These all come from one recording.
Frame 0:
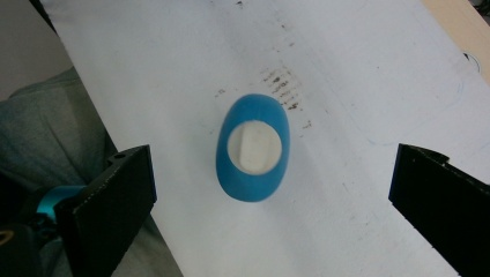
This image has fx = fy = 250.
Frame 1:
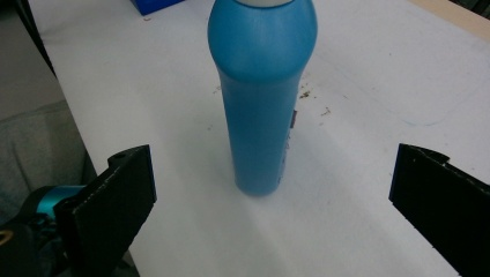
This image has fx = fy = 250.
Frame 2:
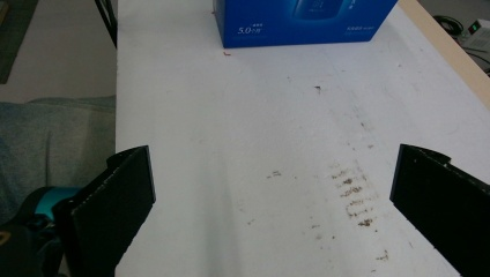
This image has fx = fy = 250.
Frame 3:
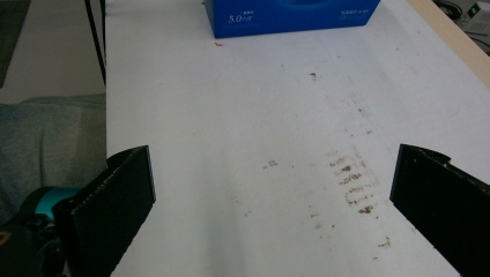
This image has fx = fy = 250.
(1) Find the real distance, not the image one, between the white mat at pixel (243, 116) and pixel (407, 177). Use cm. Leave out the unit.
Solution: 21.8
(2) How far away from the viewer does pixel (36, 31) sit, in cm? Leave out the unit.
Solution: 120.3
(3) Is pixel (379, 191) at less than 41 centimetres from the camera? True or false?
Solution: True
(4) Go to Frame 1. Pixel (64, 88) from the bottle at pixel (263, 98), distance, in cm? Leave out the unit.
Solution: 31.1
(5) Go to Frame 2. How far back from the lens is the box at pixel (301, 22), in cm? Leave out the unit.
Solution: 34.6
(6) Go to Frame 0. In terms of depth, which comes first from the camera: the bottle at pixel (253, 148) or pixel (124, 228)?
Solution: pixel (124, 228)
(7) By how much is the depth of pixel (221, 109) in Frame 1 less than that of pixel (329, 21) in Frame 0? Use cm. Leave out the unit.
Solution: 8.5
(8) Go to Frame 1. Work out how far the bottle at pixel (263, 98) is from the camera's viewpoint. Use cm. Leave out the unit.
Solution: 11.9
